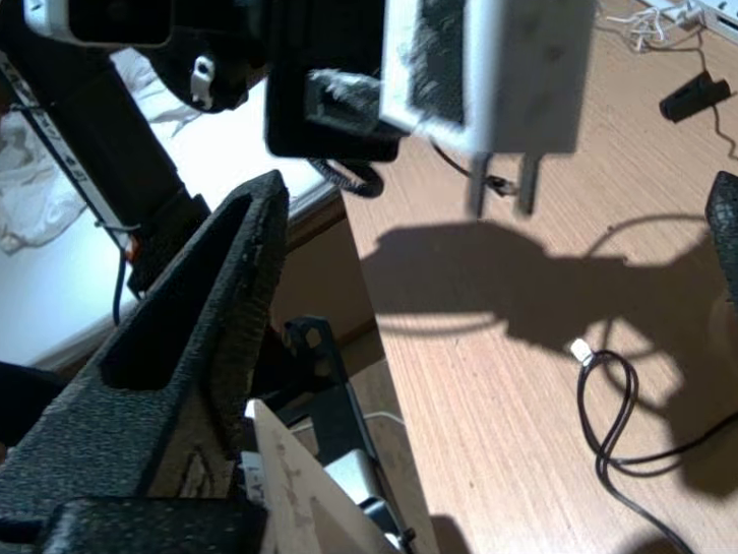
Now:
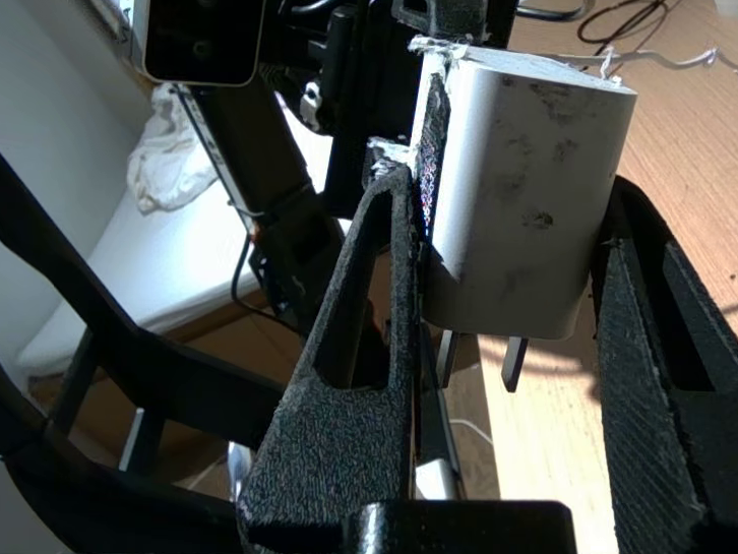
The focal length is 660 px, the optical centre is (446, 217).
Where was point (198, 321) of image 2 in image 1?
[86, 357]
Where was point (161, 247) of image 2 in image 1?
[34, 286]
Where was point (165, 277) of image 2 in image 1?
[43, 317]
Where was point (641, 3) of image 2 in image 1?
out of view
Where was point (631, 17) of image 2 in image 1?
out of view
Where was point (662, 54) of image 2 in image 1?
hidden
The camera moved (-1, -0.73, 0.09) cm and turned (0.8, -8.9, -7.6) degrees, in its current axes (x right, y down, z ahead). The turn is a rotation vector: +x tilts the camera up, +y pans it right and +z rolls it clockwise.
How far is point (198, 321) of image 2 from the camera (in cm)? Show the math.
In image 1: (86, 357)
Lens distortion: small
Without the rotation = (86, 357) rotated by (-0.8, 8.9, 7.6) degrees = (194, 317)
Disparity in x = 194 − 198 = -4 px, too small to triangulate
Depth by eye ≈ 135.4 cm
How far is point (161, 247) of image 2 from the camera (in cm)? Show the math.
In image 1: (34, 286)
Lens distortion: small
Without the rotation = (34, 286) rotated by (-0.8, 8.9, 7.6) degrees = (159, 245)
Disparity in x = 159 − 161 = -2 px, too small to triangulate
Depth by eye ≈ 164.3 cm
